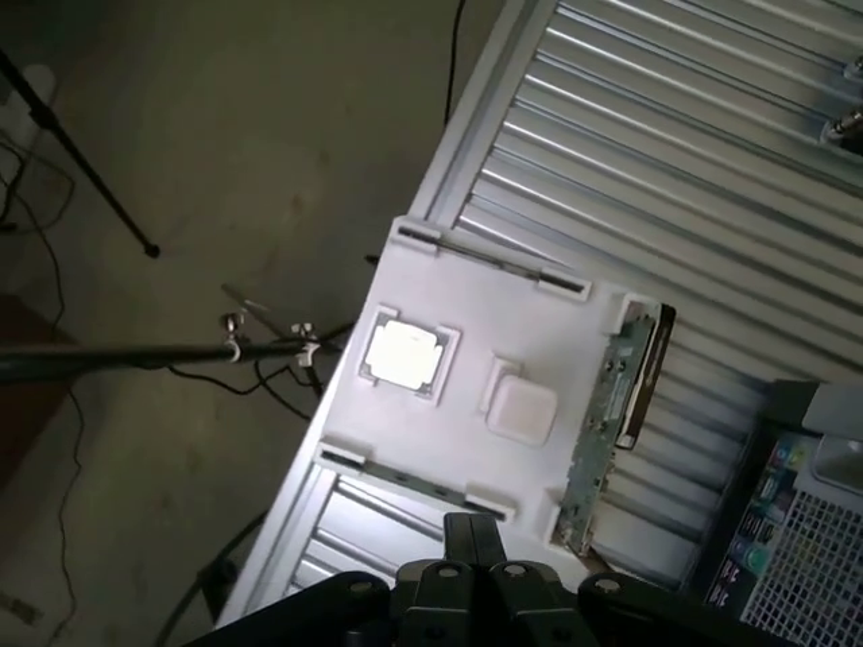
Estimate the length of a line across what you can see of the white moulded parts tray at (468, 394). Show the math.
Actual size: about 20.3 cm
Edge pixels: (352, 343), (630, 447)
Apparent size = sqrt((630 - 352)^2 + (447 - 343)^2) = 297 px
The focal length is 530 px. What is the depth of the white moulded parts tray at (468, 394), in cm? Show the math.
Depth = focal length * actual size / apparent size = 530 * 20.3 / 297 = 36.2 cm
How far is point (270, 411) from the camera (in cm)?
126.7
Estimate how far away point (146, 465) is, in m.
1.292
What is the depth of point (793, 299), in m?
0.386
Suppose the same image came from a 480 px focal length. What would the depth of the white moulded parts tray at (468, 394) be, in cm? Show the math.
Depth = focal length * actual size / apparent size = 480 * 20.3 / 297 = 32.8 cm
